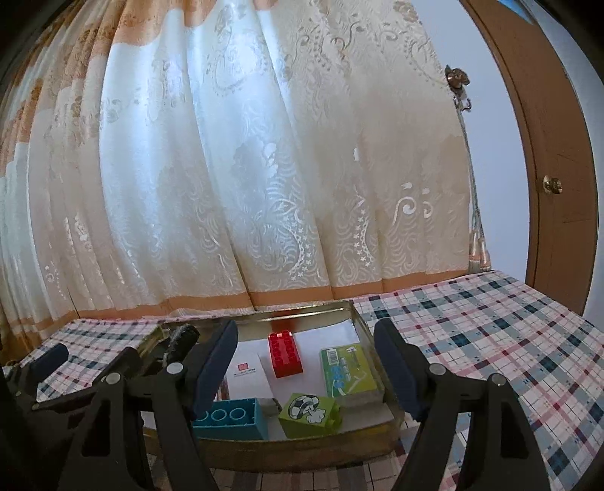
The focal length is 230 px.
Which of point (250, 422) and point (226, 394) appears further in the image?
point (226, 394)

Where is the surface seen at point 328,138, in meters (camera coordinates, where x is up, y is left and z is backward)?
(0.197, -0.038, -0.339)

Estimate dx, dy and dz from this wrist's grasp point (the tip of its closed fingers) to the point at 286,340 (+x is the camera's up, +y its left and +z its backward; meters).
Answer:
(-0.060, 0.023, -0.138)

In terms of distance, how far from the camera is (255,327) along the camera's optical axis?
30.9cm

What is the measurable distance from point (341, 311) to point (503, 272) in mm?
401

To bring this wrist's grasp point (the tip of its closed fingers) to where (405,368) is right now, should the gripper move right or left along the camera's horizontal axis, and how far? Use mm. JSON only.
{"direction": "right", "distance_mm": 36}

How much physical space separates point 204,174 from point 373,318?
36.1 centimetres

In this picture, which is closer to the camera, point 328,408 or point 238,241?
point 328,408

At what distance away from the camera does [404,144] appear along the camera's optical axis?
0.33 metres

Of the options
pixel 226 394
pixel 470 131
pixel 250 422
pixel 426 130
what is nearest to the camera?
pixel 250 422

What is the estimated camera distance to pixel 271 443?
0.11 metres

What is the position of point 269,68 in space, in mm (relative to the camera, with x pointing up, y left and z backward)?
(325, 60, -290)

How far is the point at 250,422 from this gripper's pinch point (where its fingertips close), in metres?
0.10

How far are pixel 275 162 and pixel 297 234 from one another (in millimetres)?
124

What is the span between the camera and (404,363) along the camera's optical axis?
7.5cm

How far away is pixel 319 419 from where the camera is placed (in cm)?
14.3

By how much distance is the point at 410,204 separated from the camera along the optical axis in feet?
1.18

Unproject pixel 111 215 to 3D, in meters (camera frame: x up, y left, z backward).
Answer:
(0.092, 0.394, -0.344)

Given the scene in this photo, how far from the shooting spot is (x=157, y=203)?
0.40m

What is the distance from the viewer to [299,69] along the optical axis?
0.31 m

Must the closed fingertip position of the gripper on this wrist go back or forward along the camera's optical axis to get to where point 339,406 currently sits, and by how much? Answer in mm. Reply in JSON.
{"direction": "forward", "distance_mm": 28}

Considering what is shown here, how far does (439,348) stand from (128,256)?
56.4cm

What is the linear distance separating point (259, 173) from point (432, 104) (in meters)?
0.34

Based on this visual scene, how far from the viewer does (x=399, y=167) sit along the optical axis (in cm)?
34.0

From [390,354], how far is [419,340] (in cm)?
21.8

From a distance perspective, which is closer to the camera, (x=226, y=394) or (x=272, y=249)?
(x=226, y=394)

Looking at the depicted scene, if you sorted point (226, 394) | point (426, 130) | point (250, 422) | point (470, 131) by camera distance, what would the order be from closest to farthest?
point (250, 422) < point (226, 394) < point (426, 130) < point (470, 131)
